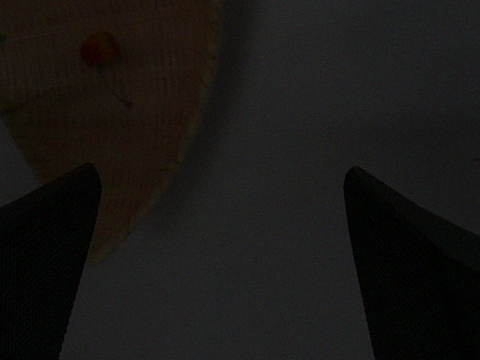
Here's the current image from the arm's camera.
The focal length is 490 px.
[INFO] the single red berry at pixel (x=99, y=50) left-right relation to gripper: Left.
